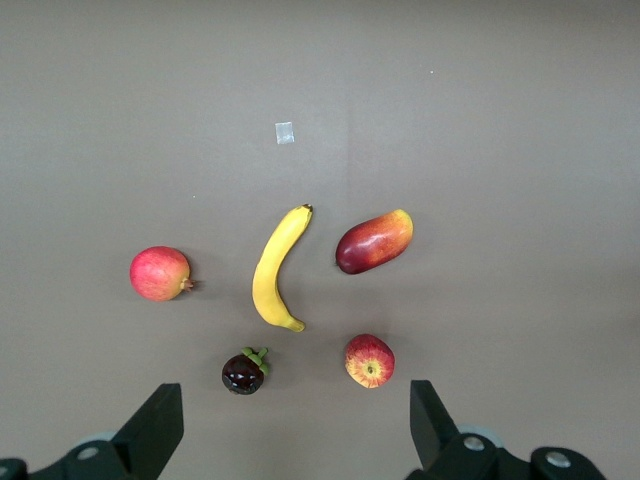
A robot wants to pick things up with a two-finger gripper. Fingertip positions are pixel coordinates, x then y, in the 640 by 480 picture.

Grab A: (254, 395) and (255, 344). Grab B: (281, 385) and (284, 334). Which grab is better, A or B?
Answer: A

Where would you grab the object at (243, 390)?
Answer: [[220, 358], [272, 379]]

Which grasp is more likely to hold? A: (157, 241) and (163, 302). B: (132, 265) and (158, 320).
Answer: A

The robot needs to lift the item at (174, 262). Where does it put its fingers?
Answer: [[145, 244], [176, 300]]

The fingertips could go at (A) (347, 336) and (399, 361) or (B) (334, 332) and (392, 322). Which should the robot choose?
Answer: A

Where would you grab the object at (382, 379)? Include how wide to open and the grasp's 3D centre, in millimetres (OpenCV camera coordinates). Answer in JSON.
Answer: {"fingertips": [[339, 365], [398, 349]], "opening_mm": 90, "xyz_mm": [67, 166, 570]}

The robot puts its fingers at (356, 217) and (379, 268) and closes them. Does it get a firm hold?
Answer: Yes

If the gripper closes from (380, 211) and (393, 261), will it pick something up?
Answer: Yes

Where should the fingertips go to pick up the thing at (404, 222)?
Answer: [[361, 214], [385, 267]]

